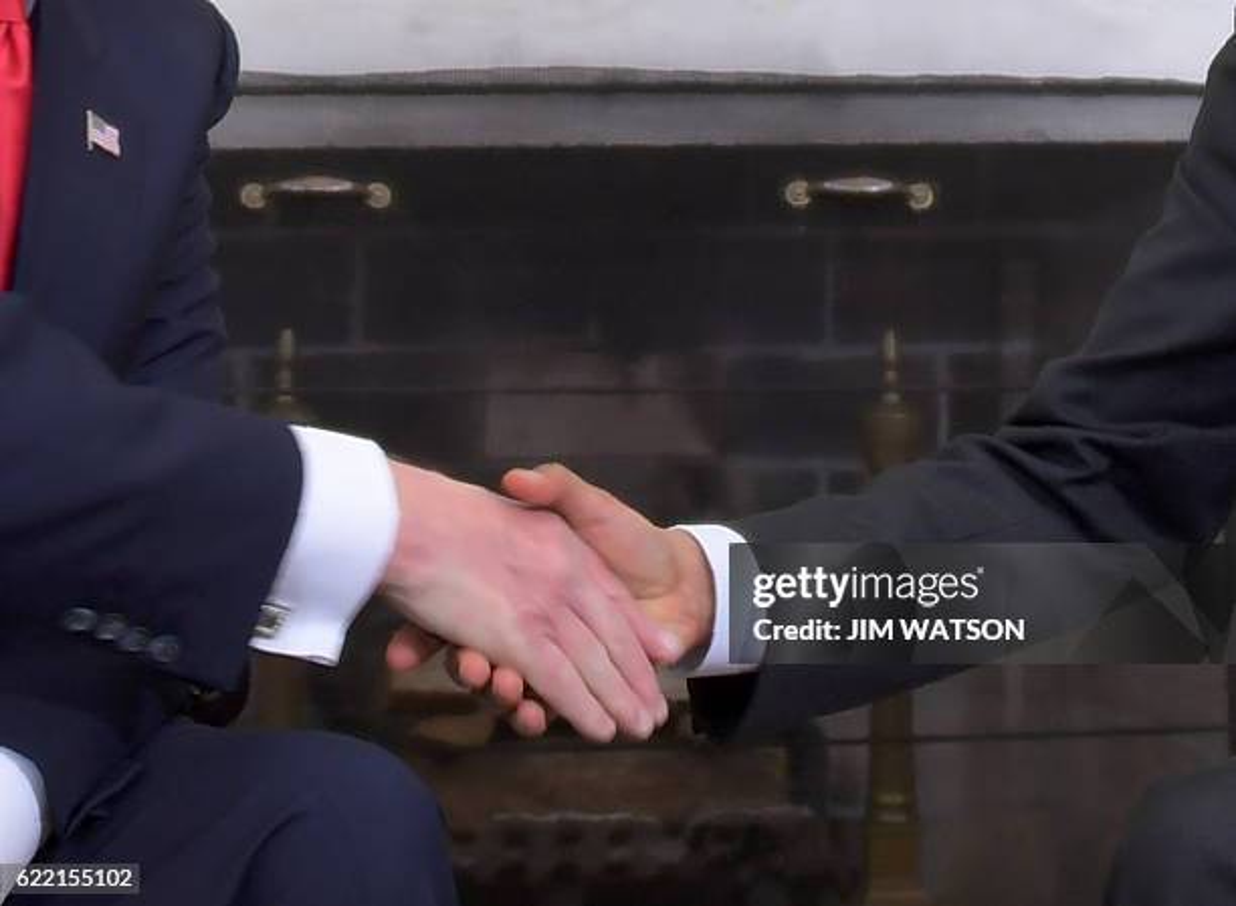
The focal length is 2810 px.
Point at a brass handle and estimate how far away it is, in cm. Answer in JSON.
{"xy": [316, 190], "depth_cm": 211.8}
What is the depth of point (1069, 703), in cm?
223.8
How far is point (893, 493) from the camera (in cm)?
157.5
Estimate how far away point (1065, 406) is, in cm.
157.3
